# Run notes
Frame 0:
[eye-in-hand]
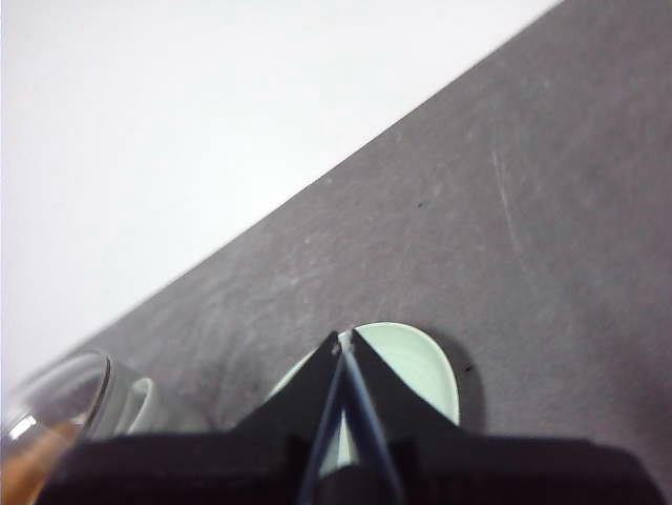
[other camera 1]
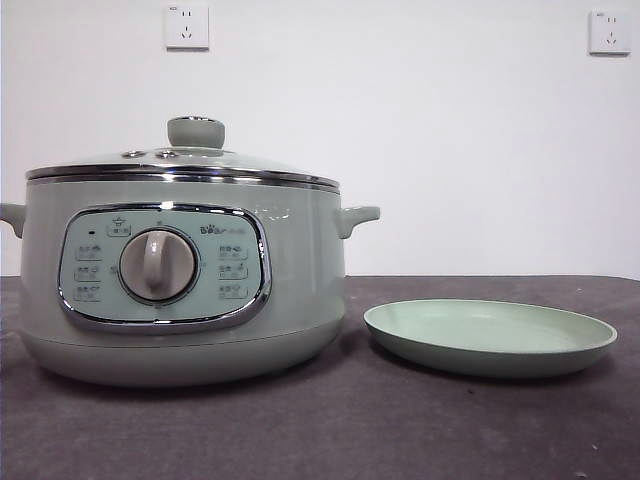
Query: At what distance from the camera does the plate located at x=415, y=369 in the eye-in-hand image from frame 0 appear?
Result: 35.8 centimeters.
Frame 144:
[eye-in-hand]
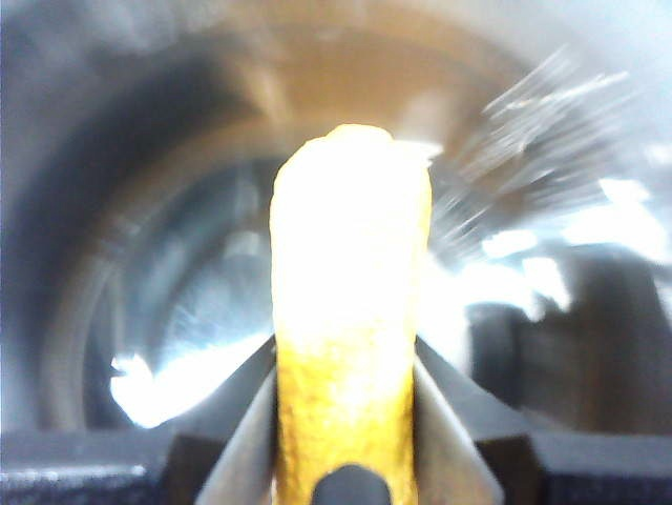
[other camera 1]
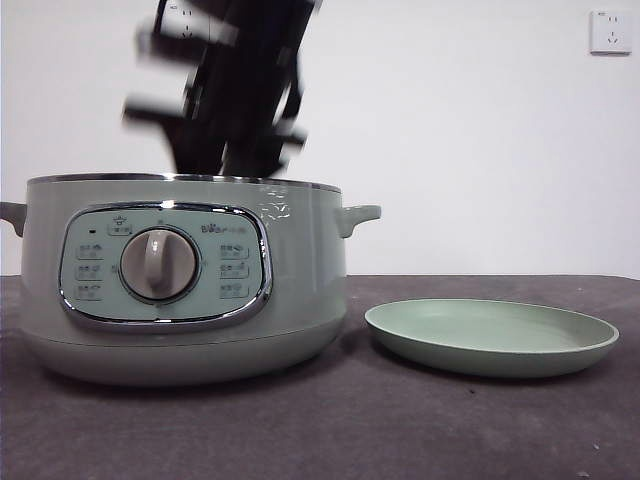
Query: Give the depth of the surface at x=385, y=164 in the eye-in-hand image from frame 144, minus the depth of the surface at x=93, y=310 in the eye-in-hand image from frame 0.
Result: -89.2 centimeters.
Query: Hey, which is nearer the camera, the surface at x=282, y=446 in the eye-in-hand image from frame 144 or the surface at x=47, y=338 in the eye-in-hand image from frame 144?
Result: The surface at x=282, y=446 in the eye-in-hand image from frame 144.
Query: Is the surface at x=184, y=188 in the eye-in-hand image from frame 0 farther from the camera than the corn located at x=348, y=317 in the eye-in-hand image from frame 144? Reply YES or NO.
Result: YES.
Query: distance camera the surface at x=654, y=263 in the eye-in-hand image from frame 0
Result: 30.3 centimeters.
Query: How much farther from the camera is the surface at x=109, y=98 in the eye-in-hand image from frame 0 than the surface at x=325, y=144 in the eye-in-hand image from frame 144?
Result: 65.6 centimeters.
